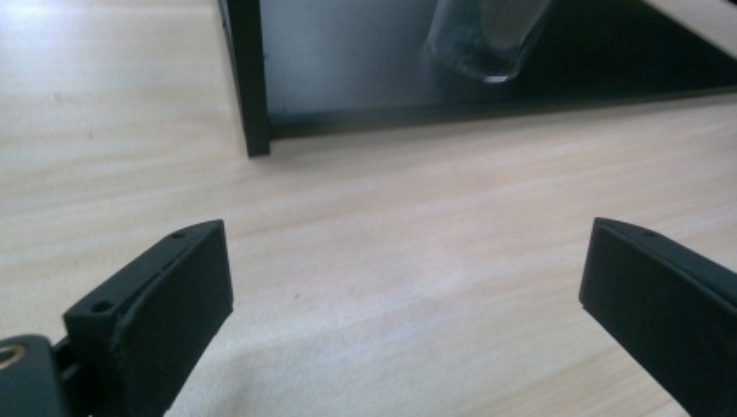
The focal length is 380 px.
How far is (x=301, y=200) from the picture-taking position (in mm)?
163

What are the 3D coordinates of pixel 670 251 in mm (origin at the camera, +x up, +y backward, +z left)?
(-8, -73, -59)

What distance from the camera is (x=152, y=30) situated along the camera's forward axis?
0.223 metres

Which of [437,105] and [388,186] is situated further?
[437,105]

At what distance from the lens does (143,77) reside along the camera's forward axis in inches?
7.71

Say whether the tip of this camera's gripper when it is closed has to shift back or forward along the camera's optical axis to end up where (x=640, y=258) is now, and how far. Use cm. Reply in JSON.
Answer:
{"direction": "back", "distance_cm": 3.9}

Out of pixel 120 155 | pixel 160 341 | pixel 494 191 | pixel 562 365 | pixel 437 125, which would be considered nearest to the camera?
pixel 160 341

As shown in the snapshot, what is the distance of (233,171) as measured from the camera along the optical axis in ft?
0.547

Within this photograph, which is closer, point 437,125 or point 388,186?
point 388,186

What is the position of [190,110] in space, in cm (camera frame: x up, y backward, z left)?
(4.9, -18.6, 8.8)

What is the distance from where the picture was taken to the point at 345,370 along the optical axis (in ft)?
0.403

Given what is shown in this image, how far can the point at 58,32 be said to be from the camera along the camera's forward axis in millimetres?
207

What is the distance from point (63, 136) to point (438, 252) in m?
0.170

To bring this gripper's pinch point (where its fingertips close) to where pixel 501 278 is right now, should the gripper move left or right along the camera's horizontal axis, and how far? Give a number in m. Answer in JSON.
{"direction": "right", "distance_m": 0.045}

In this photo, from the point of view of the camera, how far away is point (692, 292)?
6.5 cm

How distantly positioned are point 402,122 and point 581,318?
12.7 cm

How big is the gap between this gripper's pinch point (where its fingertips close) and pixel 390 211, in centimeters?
5.4

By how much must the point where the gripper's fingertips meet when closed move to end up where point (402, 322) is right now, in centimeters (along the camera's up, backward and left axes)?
(-3.4, -2.3, -0.3)

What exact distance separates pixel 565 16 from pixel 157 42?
0.310 m

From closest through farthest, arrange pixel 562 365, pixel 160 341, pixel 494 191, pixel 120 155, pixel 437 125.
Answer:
pixel 160 341, pixel 562 365, pixel 120 155, pixel 494 191, pixel 437 125

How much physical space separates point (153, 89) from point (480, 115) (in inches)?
7.02

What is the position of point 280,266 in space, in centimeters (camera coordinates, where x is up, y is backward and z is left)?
(-2.2, -14.2, 3.3)

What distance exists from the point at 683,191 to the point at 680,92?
0.095 meters

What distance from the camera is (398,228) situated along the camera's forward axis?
162 millimetres

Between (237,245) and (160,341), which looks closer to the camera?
(160,341)

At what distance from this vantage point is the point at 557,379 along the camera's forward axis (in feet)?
0.434

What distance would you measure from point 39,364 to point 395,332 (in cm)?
10.2
